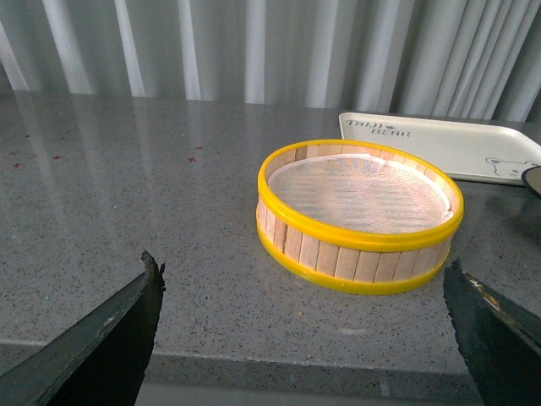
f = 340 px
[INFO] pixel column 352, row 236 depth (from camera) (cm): 28.2
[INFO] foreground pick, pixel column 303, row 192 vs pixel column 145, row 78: pixel column 303, row 192
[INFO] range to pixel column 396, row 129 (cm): 72.4
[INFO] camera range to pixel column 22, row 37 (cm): 76.1
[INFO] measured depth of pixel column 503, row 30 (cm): 70.2
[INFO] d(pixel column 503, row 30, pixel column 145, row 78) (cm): 79.0
